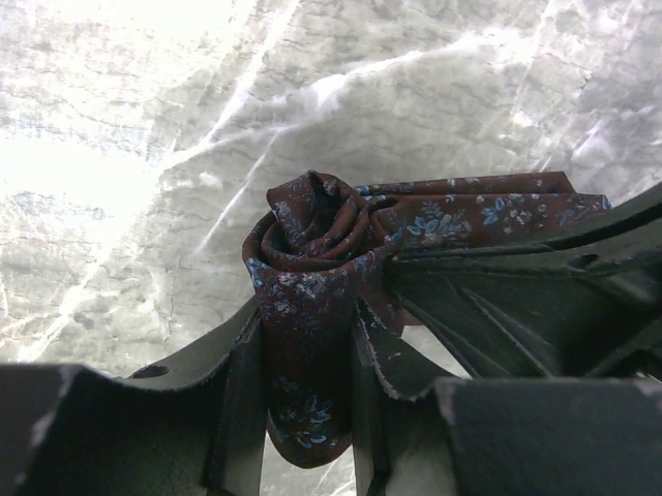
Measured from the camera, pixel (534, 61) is 173 mm away.
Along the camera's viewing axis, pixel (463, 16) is 158 mm out.
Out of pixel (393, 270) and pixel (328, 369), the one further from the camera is pixel (393, 270).
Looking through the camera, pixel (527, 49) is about 170 mm away.
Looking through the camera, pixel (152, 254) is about 163 mm away.
